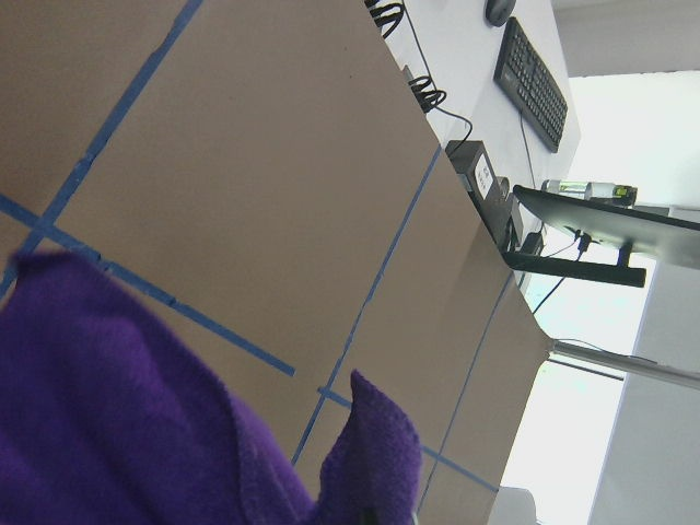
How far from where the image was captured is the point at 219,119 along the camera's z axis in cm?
46.8

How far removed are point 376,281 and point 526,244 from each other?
31.03 inches

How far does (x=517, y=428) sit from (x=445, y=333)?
55.7 cm

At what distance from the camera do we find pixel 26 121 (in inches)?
13.75

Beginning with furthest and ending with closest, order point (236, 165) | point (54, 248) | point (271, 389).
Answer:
point (271, 389) > point (236, 165) > point (54, 248)

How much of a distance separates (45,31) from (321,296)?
379mm

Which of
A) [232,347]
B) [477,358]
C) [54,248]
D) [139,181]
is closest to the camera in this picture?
[54,248]

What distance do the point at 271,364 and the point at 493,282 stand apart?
23.26 inches

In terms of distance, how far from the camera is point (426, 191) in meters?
0.765

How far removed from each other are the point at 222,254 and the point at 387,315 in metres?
0.313

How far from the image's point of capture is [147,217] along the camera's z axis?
42.9cm

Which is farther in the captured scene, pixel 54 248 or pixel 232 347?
pixel 232 347

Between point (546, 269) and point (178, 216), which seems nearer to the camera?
point (178, 216)

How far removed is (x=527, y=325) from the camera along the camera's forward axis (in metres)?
1.221

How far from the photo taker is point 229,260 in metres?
0.503

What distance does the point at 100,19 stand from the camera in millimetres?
375

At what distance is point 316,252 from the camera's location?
599mm

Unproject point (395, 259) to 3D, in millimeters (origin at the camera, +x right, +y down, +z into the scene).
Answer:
(64, -8, 731)

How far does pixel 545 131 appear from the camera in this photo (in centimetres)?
131.7

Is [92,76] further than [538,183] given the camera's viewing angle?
No

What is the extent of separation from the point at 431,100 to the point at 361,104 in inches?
8.81

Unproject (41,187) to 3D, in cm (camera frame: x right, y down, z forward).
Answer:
(-22.1, -5.6, 36.3)

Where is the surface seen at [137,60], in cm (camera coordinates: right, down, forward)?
(-16.8, -16.2, 40.1)
